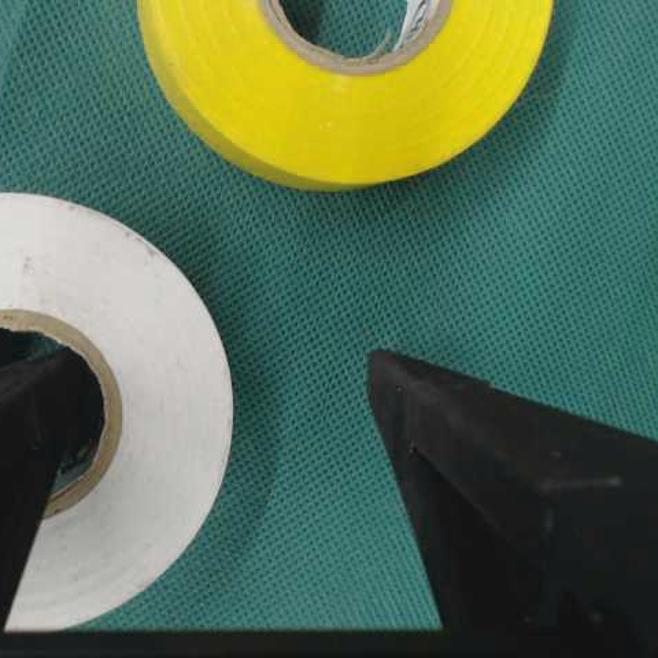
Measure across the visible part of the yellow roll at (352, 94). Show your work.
Physical size ≈ 6.4 cm
Edge pixels: (165, 94), (518, 94)
Size in the image = 518 − 165 = 353 px
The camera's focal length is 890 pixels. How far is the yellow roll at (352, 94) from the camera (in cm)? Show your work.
Depth = focal length × physical size ÷ size in the image = 890 × 6.4 ÷ 353 = 16.1 cm
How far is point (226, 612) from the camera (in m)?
0.178
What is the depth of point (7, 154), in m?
0.165
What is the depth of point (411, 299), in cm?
17.8
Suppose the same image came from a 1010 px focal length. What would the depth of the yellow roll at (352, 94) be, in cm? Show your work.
Depth = focal length × physical size ÷ size in the image = 1010 × 6.4 ÷ 353 = 18.3 cm
